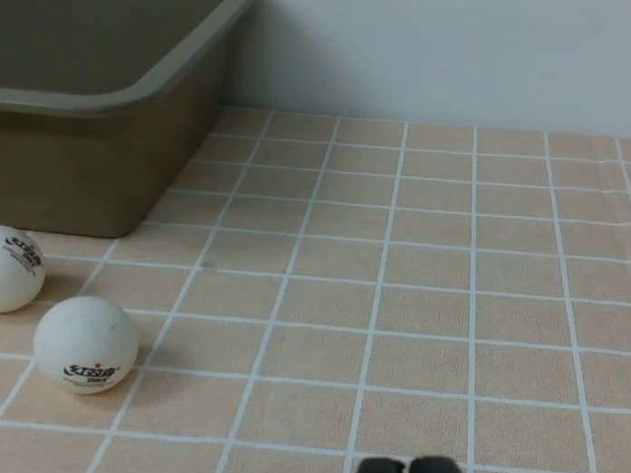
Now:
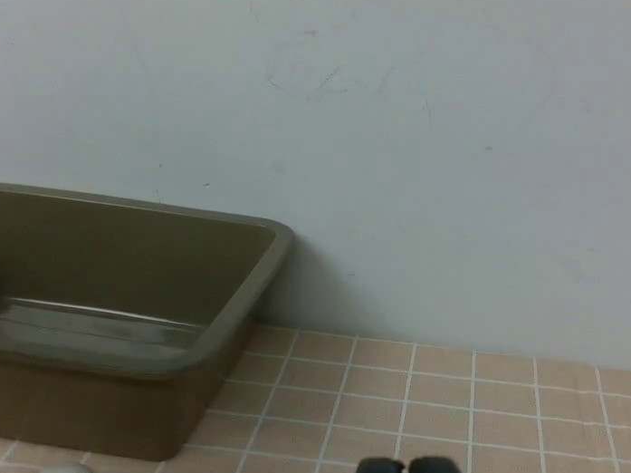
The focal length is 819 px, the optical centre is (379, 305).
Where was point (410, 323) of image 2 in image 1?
[401, 97]
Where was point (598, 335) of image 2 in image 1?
[619, 99]
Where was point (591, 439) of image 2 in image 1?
[613, 207]
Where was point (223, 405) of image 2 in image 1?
[187, 184]
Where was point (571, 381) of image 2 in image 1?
[587, 153]
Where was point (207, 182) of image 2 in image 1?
out of view
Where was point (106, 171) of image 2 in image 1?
out of view
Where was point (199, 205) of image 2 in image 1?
out of view
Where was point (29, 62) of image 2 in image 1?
out of view
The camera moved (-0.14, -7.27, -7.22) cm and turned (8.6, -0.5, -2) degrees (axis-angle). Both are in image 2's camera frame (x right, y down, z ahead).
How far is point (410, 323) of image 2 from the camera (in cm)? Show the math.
Same point in image 1: (401, 97)
Lens distortion: small
With the camera's turn undone = (401, 97) rotated by (-8.6, 0.5, 2) degrees = (412, 225)
Shift in y = 225 − 323 = -98 px
Pixels from centre = 225 − 305 = -80 px
Depth = (focal length × move down − pixels from centre × move ahead) / shift = (819 × (-7.27) − (-80) × (-7.22)) / (-98) = (-5954.13 − 577.6) / (-98) = -6531.73 / (-98) = 66.7 cm
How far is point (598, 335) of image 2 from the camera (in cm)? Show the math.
Same point in image 1: (619, 99)
Lens distortion: small
With the camera's turn undone = (619, 99) rotated by (-8.6, 0.5, 2) degrees = (625, 234)
Shift in y = 234 − 335 = -101 px
Pixels from centre = 234 − 305 = -71 px
Depth = (focal length × move down − pixels from centre × move ahead) / shift = (819 × (-7.27) − (-71) × (-7.22)) / (-101) = (-5954.13 − 512.62) / (-101) = -6466.75 / (-101) = 64.0 cm
